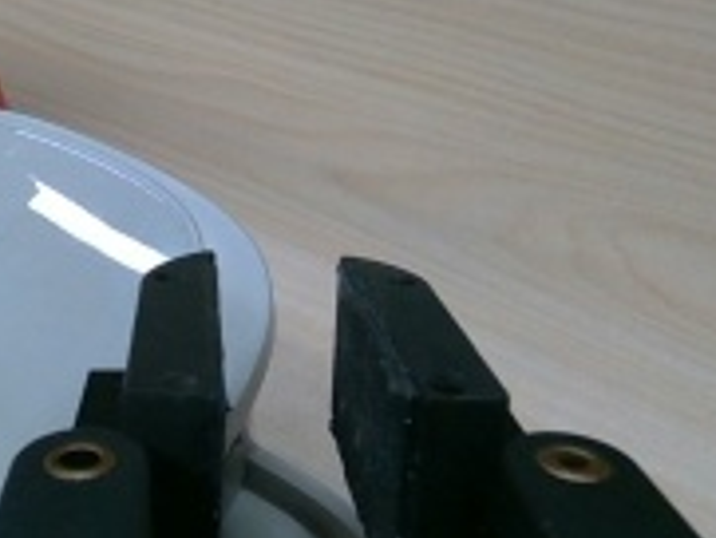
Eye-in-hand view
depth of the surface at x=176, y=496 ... 0.075 m.
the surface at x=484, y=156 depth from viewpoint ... 0.296 m.
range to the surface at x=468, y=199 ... 0.285 m.
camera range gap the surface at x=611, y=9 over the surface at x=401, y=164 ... 0.046 m.
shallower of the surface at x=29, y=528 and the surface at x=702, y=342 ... The surface at x=29, y=528.
